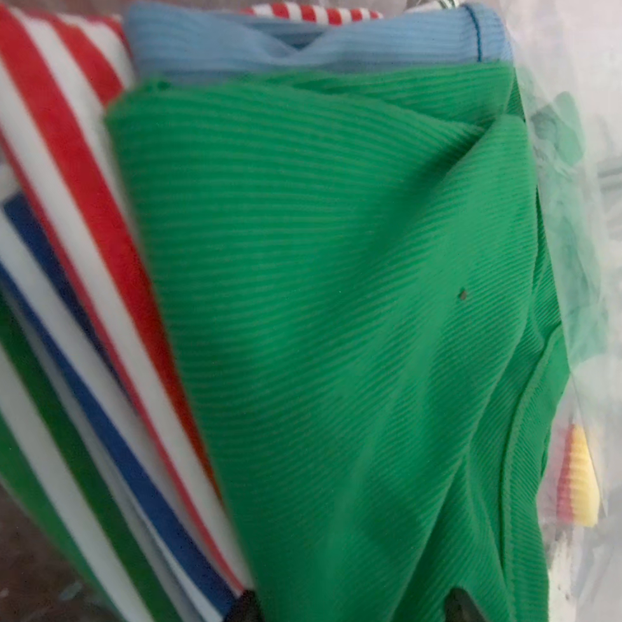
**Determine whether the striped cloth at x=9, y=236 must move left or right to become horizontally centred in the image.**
right

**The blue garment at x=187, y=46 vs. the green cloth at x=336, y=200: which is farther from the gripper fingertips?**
the blue garment

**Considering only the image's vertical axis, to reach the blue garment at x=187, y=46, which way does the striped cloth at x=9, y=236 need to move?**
up

